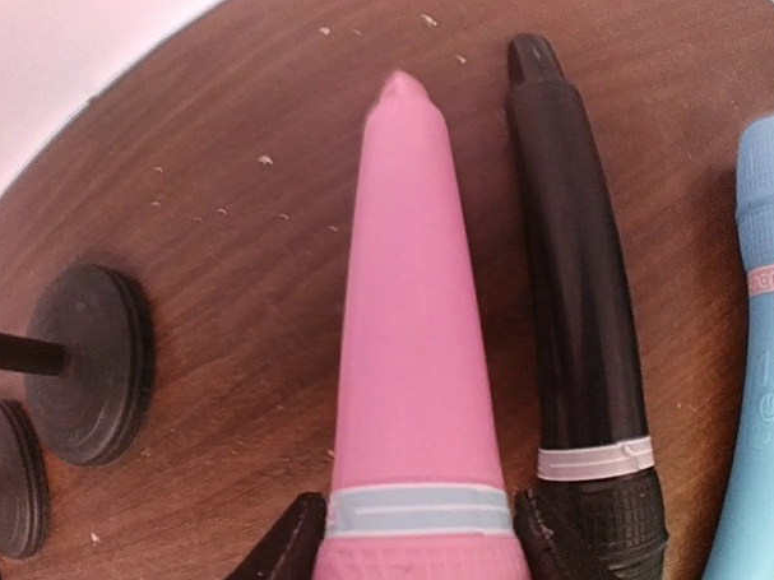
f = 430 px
**Question:** Please report the distance between the fingertips and the pink microphone seen at column 418, row 520. Give it in millimeters.
**Answer:** 14 mm

